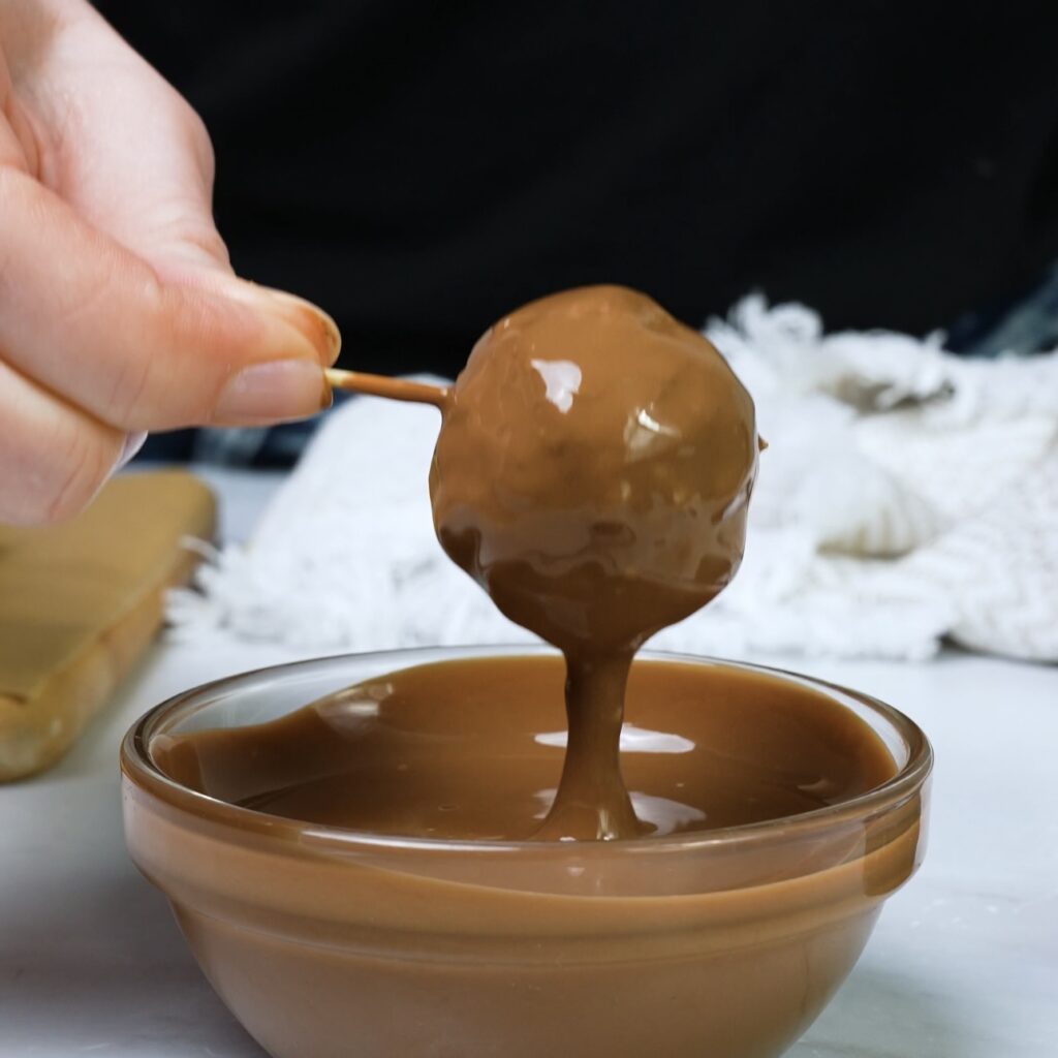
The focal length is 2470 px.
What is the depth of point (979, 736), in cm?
40.2
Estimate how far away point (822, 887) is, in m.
0.259
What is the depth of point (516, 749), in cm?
33.0
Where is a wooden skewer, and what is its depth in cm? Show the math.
Pixel: (387, 387)
Endpoints: (323, 375), (447, 398)
Apparent span = sqrt((447 - 323)^2 + (398 - 375)^2) = 126 px
Physical span ≈ 1.5 cm
Depth = focal length * physical span / apparent span = 2470 * 1.5 / 126 = 29.4 cm
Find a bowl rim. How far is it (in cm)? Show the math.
Pixel: (367, 840)
Endpoints: (126, 764), (926, 770)
Apparent span = sqrt((926 - 126)^2 + (770 - 764)^2) = 800 px
Physical span ≈ 8.6 cm
Depth = focal length * physical span / apparent span = 2470 * 8.6 / 800 = 26.6 cm
